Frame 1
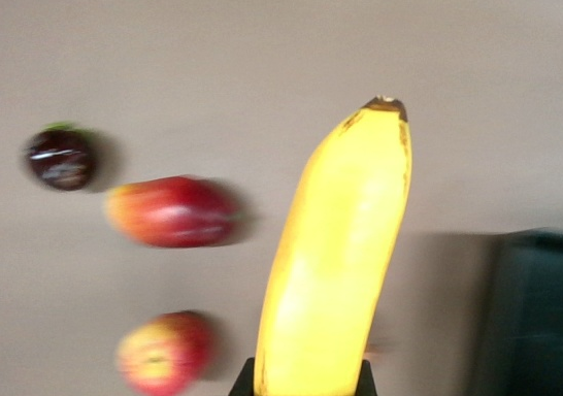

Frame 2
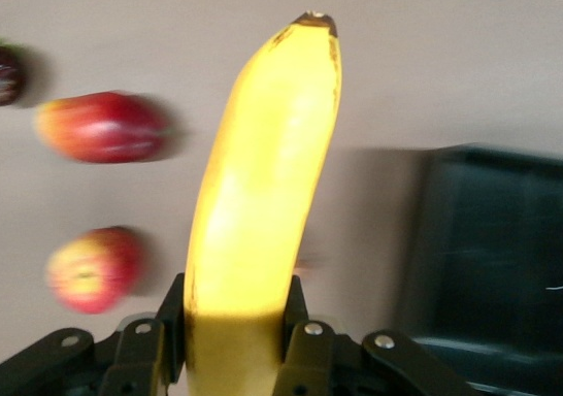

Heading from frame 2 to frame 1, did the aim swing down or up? up
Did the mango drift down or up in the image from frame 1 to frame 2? up
